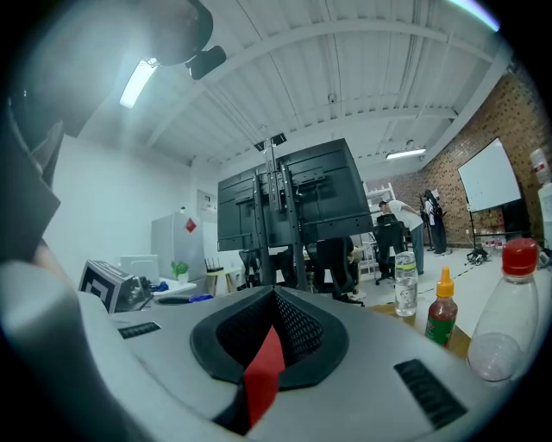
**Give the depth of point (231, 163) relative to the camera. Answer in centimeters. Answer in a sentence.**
Point (231, 163) has a depth from the camera of 272 cm.

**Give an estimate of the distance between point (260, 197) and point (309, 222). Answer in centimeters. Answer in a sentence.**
The segment joining point (260, 197) and point (309, 222) has a length of 37 cm.

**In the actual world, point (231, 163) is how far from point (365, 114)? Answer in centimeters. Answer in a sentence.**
The Euclidean distance from point (231, 163) to point (365, 114) measures 290 cm.

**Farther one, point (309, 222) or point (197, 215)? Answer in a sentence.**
Depth comparison of point (309, 222) and point (197, 215): the farther is point (197, 215).

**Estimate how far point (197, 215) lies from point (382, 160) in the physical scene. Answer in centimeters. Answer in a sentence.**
Point (197, 215) lies at a distance from point (382, 160) of about 492 cm.

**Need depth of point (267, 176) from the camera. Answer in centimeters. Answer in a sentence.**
The camera is separated from point (267, 176) by 91 cm.

